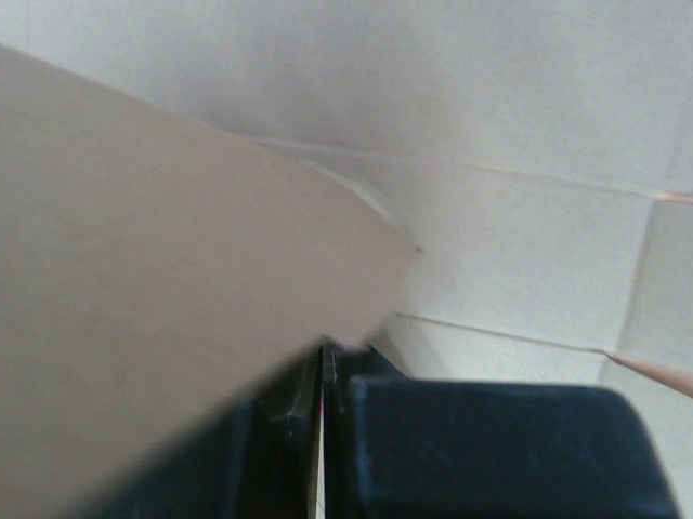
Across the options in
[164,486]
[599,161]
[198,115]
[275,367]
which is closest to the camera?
[164,486]

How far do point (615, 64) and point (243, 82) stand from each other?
0.444 feet

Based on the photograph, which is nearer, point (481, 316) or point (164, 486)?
point (164, 486)

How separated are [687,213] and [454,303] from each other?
8.3 centimetres

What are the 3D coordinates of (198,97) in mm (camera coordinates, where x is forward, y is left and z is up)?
(189, 62, 67)

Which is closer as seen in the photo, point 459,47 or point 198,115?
point 459,47

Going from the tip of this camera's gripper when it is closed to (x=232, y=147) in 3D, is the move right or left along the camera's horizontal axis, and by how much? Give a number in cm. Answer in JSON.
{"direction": "left", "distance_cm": 3.1}

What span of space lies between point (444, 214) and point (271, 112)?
7.9 cm

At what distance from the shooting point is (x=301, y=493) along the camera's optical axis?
0.062 meters

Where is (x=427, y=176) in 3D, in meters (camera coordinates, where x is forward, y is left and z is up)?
(0.177, -0.030, 0.031)

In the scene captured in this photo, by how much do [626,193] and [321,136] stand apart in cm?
11.2

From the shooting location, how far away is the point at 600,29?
16.0 centimetres

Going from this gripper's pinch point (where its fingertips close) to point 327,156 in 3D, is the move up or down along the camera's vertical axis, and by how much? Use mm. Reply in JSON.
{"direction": "up", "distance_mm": 58}

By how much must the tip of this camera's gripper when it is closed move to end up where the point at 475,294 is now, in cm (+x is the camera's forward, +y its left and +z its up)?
(3.1, -6.3, 0.4)

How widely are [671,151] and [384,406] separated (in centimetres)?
17.3

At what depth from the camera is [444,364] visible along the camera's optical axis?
0.185m

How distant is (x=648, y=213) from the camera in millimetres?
165

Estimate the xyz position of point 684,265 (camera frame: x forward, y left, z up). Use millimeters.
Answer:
(165, -117, -2)

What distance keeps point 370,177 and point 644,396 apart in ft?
0.421

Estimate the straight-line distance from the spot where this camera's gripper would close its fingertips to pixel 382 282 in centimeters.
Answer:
3.8

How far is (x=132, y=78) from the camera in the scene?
0.634ft

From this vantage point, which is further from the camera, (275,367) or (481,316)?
(481,316)

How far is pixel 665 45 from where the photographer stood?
158 millimetres

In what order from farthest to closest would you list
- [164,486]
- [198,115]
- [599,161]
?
1. [198,115]
2. [599,161]
3. [164,486]

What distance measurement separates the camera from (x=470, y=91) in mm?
170

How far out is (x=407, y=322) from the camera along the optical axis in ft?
0.609

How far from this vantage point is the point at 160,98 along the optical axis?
0.631ft
